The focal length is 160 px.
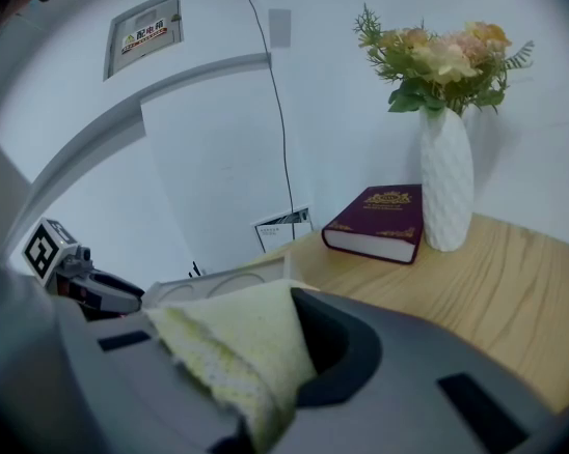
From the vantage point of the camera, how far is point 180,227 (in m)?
0.691

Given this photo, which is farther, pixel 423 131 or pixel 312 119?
pixel 312 119

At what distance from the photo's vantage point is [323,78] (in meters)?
0.409

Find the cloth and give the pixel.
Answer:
(235, 353)

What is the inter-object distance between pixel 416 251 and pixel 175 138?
0.895m

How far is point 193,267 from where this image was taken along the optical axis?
0.791m

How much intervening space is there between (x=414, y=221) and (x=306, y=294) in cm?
21.0

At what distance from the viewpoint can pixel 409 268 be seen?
18.1cm

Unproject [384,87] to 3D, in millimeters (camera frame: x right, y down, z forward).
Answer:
(243, -335, 250)

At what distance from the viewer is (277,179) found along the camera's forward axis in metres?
0.736

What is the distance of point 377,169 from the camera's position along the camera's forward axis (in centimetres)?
40.5

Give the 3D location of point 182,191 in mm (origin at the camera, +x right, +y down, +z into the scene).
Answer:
(-476, -158, 643)

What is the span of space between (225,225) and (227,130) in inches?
17.73

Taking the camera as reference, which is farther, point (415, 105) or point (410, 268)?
point (410, 268)

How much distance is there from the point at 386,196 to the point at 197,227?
770mm

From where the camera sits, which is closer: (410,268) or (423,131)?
(423,131)

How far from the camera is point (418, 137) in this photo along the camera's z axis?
0.243 meters

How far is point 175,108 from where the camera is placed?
512mm

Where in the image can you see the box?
[211, 283]
